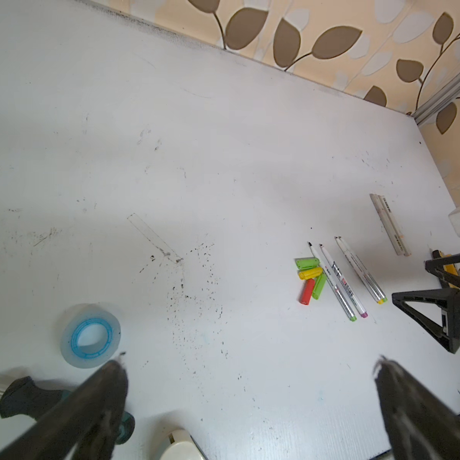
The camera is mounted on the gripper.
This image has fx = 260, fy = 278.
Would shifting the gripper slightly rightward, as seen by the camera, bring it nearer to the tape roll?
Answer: No
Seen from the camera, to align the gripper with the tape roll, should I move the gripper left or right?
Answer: Left
